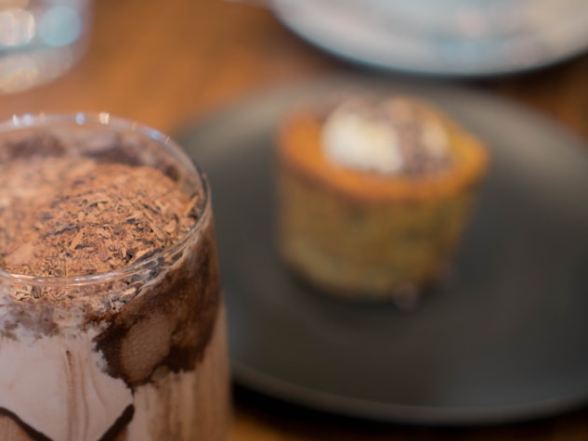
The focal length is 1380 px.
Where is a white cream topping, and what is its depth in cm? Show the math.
Location: (385, 136)
Edges: (321, 131), (448, 143)
Apparent size = √((448 − 321)² + (143 − 131)²) = 128 px
Real size ≈ 4.4 cm
Distance from the camera = focal length × real size ÷ apparent size = 1380 × 4.4 ÷ 128 = 47.4 cm
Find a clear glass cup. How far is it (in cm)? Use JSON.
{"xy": [64, 367], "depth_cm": 30.6}
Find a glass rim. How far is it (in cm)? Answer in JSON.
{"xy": [69, 121], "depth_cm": 35.0}
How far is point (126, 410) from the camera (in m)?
0.314
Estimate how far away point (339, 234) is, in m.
0.476
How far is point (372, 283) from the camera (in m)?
0.470
